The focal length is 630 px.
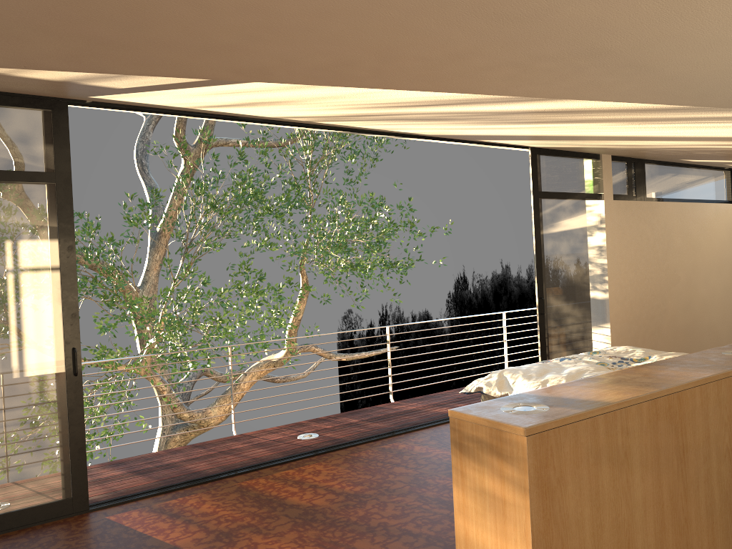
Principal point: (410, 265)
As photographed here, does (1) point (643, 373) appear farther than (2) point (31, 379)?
No

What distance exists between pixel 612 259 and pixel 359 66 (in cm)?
502

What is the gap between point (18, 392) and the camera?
3.62 m

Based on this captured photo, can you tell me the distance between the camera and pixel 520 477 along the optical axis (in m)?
1.65

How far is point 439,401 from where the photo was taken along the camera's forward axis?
20.6ft

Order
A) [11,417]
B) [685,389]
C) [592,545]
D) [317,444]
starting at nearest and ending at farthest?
1. [592,545]
2. [685,389]
3. [11,417]
4. [317,444]

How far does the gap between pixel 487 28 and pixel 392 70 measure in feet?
1.76

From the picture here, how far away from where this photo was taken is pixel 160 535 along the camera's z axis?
342cm

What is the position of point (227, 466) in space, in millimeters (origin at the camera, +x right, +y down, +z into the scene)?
(-1313, 1447, 4538)

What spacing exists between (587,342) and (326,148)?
5.02 m

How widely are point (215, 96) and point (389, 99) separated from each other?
0.95 metres

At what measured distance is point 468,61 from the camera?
2.43 metres

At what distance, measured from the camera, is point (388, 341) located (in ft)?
21.1

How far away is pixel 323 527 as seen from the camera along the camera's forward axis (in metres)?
3.42

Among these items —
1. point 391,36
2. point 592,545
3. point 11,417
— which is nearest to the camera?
point 592,545

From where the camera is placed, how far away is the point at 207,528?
137 inches

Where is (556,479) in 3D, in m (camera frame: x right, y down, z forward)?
(0.39, 0.57, 1.69)

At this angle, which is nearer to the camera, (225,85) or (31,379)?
(225,85)

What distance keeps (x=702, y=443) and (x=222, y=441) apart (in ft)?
13.4

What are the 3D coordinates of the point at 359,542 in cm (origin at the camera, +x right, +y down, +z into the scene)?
(-26, 141, 321)

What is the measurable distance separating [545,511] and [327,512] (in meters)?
2.27

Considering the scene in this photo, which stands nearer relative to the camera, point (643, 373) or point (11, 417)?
point (643, 373)

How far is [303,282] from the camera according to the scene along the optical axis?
11.0 metres
